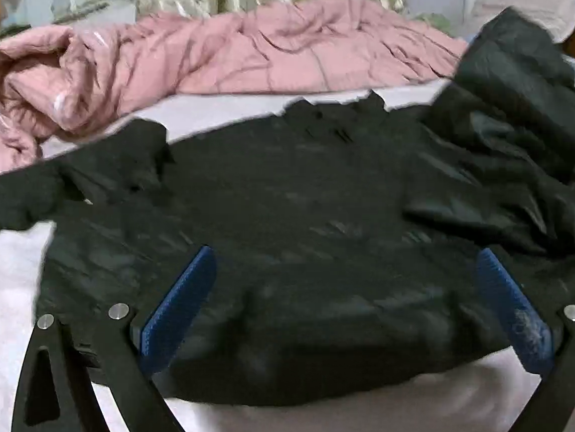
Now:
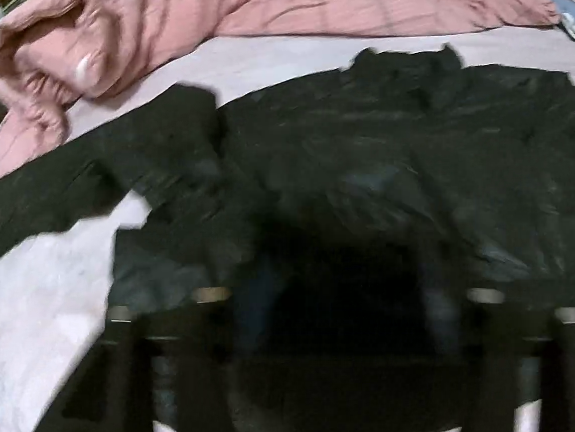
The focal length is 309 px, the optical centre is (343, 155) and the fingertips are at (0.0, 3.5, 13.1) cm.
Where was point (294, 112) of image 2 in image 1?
[229, 147]
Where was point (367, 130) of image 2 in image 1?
[290, 158]
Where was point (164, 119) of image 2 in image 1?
[119, 144]
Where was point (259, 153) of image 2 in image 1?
[195, 176]
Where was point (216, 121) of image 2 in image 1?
[162, 147]
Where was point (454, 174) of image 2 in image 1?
[361, 188]
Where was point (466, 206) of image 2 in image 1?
[368, 211]
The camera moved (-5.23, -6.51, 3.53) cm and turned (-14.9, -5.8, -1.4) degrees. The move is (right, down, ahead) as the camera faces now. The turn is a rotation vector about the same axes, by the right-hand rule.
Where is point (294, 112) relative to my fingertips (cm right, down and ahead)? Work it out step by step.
Match in image 1: (229, 147)
Lens distortion: small
With the camera's turn undone = (229, 147) rotated by (14.9, 5.8, 1.4) degrees = (261, 63)
Disparity in y = 63 - 112 = -49 px
Pixels from centre = 63 - 155 = -92 px
Depth = (focal length · move down - pixels from centre · move ahead) / disparity = (309 · (-6.51) - (-92) · 3.53) / (-49) = (-2011.59 - (-324.76)) / (-49) = -1686.83 / (-49) = 34.4 cm
Right of the camera = (x - centre x) · depth / focal length = (294 - 343) · 34.4 / 309 = -5.5 cm
Down from the camera = (y - centre y) · depth / focal length = (112 - 155) · 34.4 / 309 = -4.8 cm
Offset = (right, down, depth) - fingertips = (-5.5, -4.8, 34.4) - (0.0, 3.5, 13.1) = (-5.5, -8.3, 21.3) cm
Between the fingers? no
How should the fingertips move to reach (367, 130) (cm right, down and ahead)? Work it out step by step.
Match in image 1: (290, 158)
Lens distortion: small
With the camera's turn undone = (290, 158) rotated by (14.9, 5.8, 1.4) degrees = (322, 75)
Disparity in y = 75 - 130 = -55 px
Pixels from centre = 75 - 155 = -80 px
Depth = (focal length · move down - pixels from centre · move ahead) / disparity = (309 · (-6.51) - (-80) · 3.53) / (-55) = (-2011.59 - (-282.4)) / (-55) = -1729.19 / (-55) = 31.4 cm
Right of the camera = (x - centre x) · depth / focal length = (367 - 343) · 31.4 / 309 = 2.4 cm
Down from the camera = (y - centre y) · depth / focal length = (130 - 155) · 31.4 / 309 = -2.5 cm
Offset = (right, down, depth) - fingertips = (2.4, -2.5, 31.4) - (0.0, 3.5, 13.1) = (2.4, -6.0, 18.3) cm
Between the fingers? no
